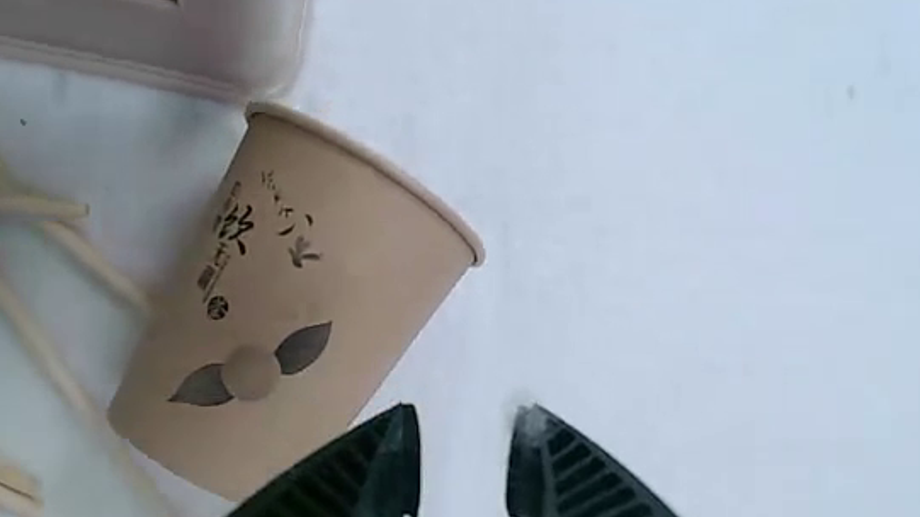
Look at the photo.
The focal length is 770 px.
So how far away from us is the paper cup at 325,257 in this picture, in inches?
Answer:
Approx. 7.0in.
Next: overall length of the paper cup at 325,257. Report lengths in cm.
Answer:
Approx. 8.8cm.
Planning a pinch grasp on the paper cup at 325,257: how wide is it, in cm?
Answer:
Approx. 5.7cm.
